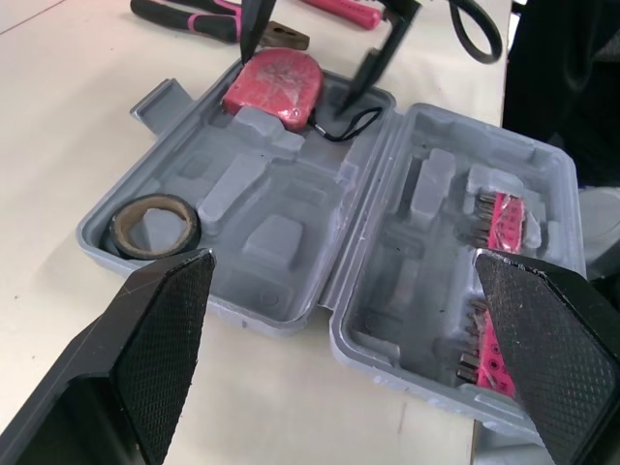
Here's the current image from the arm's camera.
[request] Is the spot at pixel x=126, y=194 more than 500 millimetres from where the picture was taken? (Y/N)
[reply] N
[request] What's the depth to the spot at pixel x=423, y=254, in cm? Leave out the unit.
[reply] 21.3
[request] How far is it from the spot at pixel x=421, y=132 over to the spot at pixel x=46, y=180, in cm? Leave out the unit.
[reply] 24.0
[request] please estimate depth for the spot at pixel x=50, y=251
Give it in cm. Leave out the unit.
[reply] 18.8
